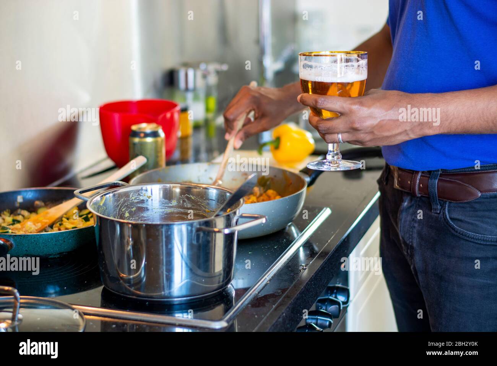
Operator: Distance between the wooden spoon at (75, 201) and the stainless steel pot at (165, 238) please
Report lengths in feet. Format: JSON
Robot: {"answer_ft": 1.1}
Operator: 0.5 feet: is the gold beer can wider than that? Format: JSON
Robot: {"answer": false}
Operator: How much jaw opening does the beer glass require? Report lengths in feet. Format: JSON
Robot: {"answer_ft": 0.3}
